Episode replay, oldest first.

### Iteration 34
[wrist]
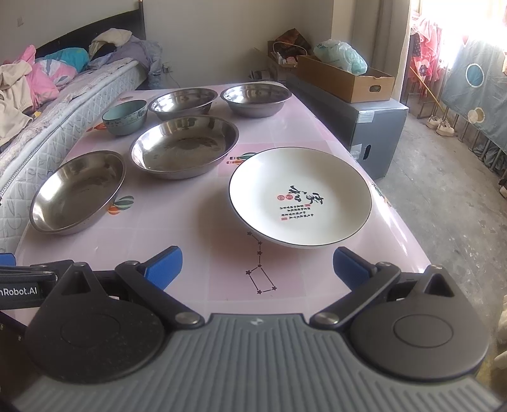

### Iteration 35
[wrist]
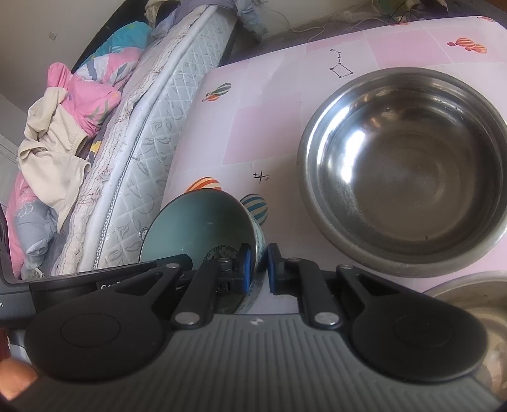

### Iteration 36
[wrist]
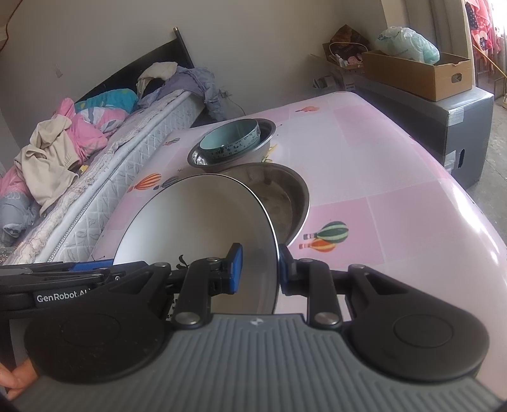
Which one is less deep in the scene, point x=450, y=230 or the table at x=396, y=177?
point x=450, y=230

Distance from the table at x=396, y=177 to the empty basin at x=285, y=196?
15.3 cm

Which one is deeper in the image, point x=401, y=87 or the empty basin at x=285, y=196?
point x=401, y=87

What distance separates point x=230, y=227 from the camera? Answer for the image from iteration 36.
17.1 cm

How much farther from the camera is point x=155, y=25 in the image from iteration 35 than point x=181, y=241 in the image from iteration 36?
91.9 cm

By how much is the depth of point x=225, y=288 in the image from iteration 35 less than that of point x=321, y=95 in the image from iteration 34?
86.3 cm

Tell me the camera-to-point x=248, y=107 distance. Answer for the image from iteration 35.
30.6 cm

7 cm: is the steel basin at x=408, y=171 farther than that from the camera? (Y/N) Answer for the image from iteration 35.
Y

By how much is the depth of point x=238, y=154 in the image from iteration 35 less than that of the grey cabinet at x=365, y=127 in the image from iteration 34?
56.7 cm

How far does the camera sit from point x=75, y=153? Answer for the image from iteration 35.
60.5 cm

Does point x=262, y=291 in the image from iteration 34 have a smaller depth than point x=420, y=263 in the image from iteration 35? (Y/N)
N

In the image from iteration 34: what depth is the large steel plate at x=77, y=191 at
31.7 cm

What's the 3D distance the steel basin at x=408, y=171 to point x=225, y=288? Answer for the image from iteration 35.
16.7 cm

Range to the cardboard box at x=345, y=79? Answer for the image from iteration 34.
78.2 cm

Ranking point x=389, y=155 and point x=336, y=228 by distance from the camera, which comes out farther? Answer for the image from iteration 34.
point x=389, y=155

